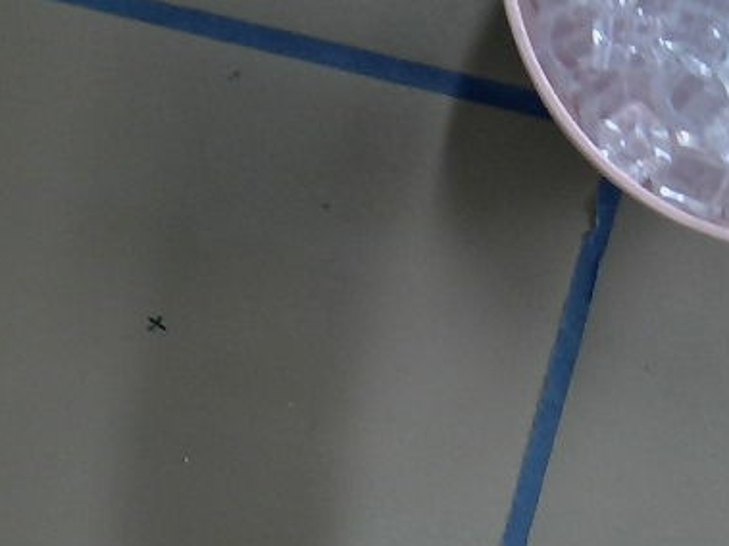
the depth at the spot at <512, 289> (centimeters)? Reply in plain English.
Estimated at 36.5 cm.
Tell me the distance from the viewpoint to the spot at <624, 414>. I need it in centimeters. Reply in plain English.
36.1 cm, roughly.
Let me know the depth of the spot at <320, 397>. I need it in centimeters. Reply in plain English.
The spot at <320, 397> sits about 37.0 cm away.
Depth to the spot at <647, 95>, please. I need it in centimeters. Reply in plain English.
Estimated at 30.6 cm.
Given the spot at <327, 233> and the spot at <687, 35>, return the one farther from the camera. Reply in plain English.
The spot at <327, 233> is further.
